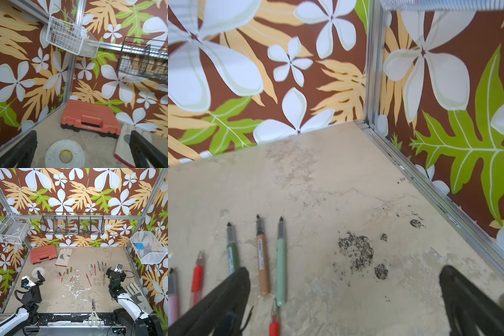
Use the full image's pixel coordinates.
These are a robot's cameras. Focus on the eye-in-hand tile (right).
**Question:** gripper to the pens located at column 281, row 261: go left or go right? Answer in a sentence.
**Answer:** To reach the pens located at column 281, row 261, the hand has to go left.

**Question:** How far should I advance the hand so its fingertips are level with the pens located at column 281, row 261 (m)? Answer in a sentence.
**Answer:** Measured along the approach axis, the fingertips are short of the pens located at column 281, row 261 by 0.119 m.

